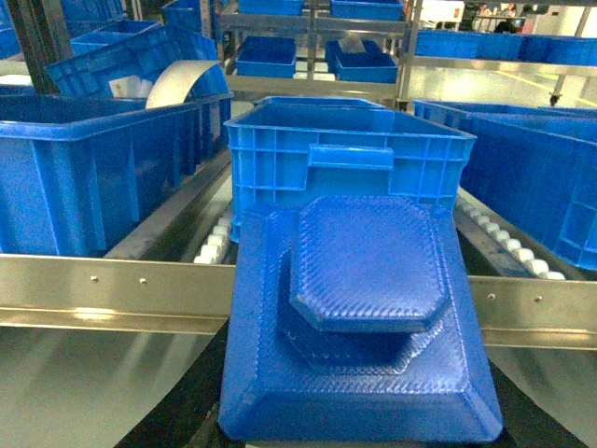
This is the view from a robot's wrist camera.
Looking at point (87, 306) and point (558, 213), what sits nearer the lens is point (87, 306).
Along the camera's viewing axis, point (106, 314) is 458 mm out.
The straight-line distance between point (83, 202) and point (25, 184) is 55 mm.
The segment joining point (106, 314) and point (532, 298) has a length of 517 mm.
